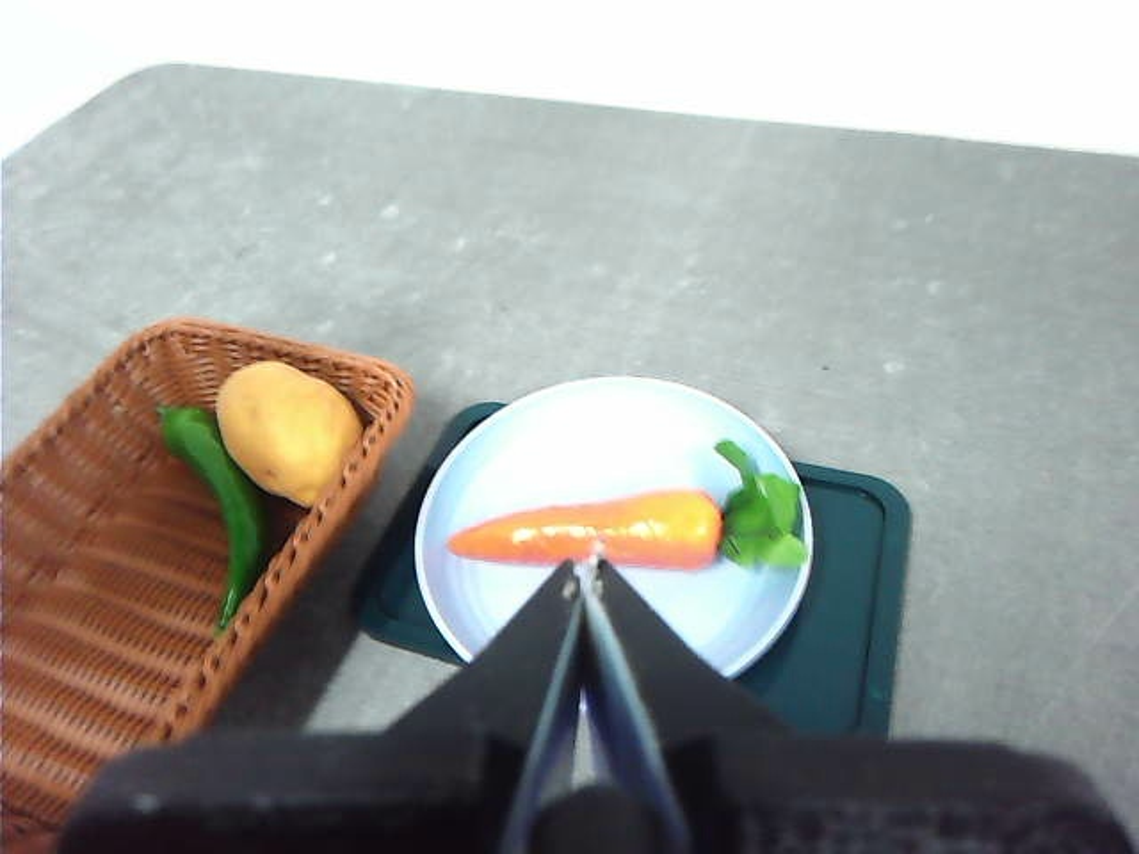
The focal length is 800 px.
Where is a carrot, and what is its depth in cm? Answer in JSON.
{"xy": [597, 532], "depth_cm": 39.2}
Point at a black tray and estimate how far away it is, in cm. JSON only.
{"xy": [856, 588], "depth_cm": 39.9}
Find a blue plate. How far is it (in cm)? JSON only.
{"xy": [536, 427], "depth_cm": 45.9}
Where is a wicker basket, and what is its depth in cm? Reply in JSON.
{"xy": [107, 570], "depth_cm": 43.7}
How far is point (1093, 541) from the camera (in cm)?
40.9
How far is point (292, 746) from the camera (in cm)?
5.7
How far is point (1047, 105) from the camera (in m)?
0.613
